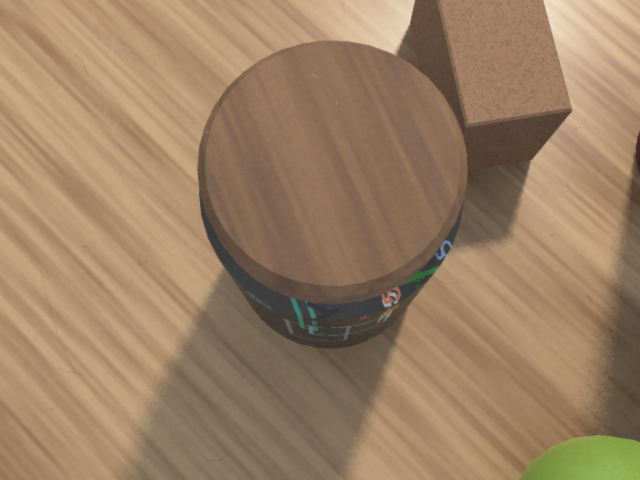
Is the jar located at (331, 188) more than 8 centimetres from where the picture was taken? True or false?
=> True.
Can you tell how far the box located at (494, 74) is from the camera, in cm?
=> 22.9 centimetres.
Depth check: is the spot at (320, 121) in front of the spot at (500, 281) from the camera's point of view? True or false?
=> True.
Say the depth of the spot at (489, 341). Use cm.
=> 25.6 centimetres.
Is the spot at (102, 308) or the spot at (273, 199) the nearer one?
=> The spot at (273, 199).
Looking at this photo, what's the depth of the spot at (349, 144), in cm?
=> 16.0 centimetres.
